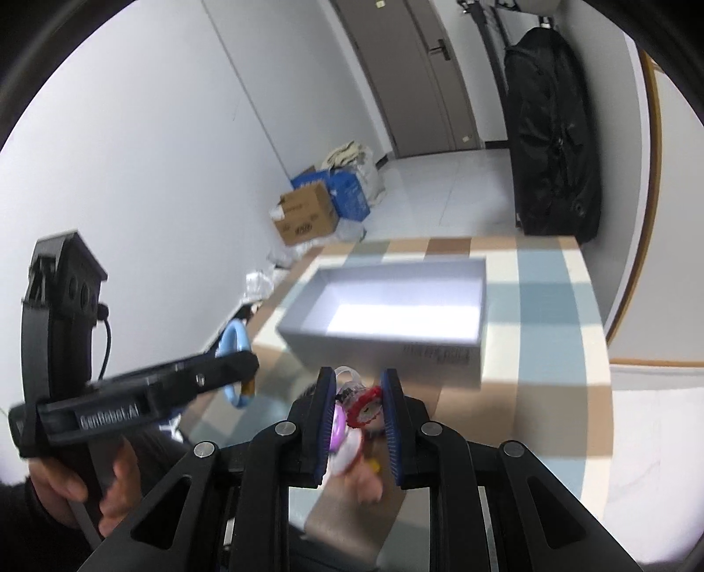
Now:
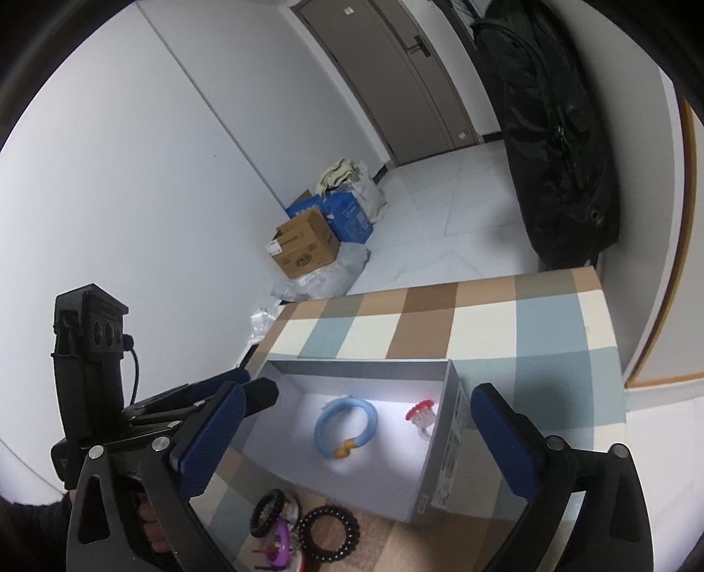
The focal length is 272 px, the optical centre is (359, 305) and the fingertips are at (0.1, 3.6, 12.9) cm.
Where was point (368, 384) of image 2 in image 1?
[412, 285]
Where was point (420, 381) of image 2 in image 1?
[459, 281]
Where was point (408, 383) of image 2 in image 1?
[448, 283]
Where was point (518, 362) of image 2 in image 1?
[521, 287]
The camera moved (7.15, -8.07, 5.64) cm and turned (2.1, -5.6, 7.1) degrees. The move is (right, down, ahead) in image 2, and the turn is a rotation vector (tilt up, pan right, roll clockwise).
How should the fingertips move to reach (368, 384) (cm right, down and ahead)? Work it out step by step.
Same point in image 1: (412, 285)
Lens distortion: small
With the camera's turn undone = (412, 285) rotated by (-2.1, 5.6, -7.1) degrees = (438, 286)
Parallax in y = 286 − 384 = -98 px
Pixels from centre = 286 − 305 = -19 px
Depth = (focal length × move down − pixels from centre × move ahead) ÷ parallax = (272 × (-8.07) − (-19) × 5.64) ÷ (-98) = (-2195.04 − (-107.16)) ÷ (-98) = -2087.88 ÷ (-98) = 21.3 cm
Right of the camera = (x − centre x) × depth ÷ focal length = (368 − 359) × 21.3 ÷ 272 = 0.7 cm
Down from the camera = (y − centre y) × depth ÷ focal length = (384 − 305) × 21.3 ÷ 272 = 6.2 cm
From the fingertips = (right, down, depth) − fingertips = (0.7, 6.2, 21.3) − (0.1, 3.6, 12.9) = (0.6, 2.6, 8.4) cm
Between the fingers? no
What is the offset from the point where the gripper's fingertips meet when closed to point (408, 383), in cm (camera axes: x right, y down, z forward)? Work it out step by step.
Same point in image 1: (448, 283)
Lens distortion: small
With the camera's turn undone = (448, 283) rotated by (-2.1, 5.6, -7.1) degrees = (475, 279)
Parallax in y = 279 − 383 = -104 px
Pixels from centre = 279 − 305 = -26 px
Depth = (focal length × move down − pixels from centre × move ahead) ÷ parallax = (272 × (-8.07) − (-26) × 5.64) ÷ (-104) = (-2195.04 − (-146.64)) ÷ (-104) = -2048.4 ÷ (-104) = 19.7 cm
Right of the camera ≈ 3.7 cm
Down from the camera ≈ 5.9 cm
From the fingertips = (right, down, depth) − fingertips = (3.7, 5.9, 19.7) − (0.1, 3.6, 12.9) = (3.6, 2.3, 6.8) cm
Between the fingers? no
